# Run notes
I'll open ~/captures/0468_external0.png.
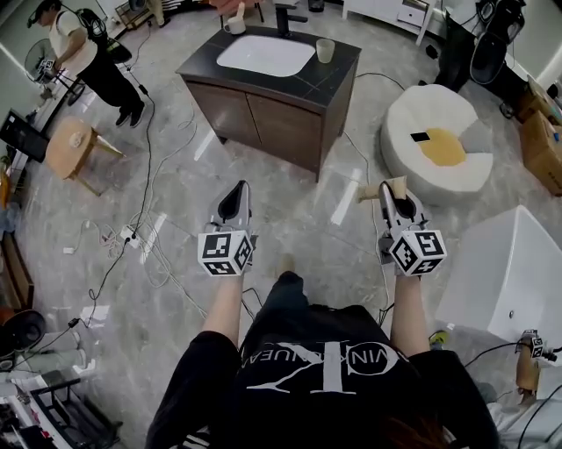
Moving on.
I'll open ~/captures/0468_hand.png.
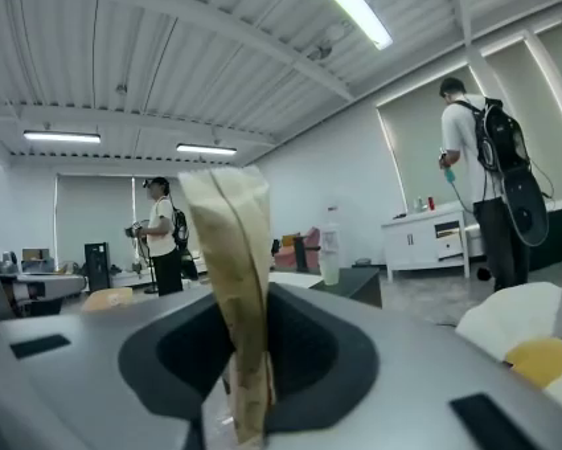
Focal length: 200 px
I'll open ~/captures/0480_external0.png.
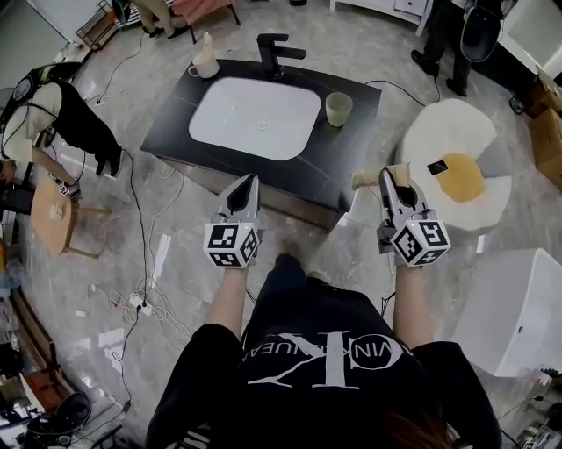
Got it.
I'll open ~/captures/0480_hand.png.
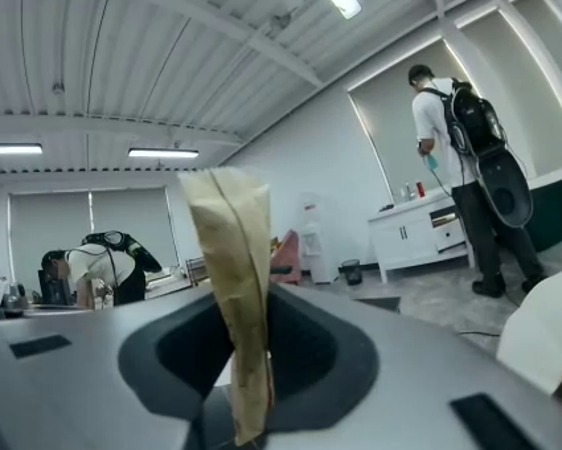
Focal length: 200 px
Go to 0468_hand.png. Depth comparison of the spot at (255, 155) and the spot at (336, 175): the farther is the spot at (255, 155).
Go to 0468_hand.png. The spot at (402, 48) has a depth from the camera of 6.3 feet.
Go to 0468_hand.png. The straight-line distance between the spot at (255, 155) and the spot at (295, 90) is 7.7 feet.
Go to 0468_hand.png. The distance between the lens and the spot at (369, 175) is 10.4 feet.
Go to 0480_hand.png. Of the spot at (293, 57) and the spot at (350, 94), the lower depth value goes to the spot at (293, 57).
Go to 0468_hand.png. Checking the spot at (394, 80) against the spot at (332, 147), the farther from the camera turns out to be the spot at (332, 147).
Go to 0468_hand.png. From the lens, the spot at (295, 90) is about 8.7 feet away.
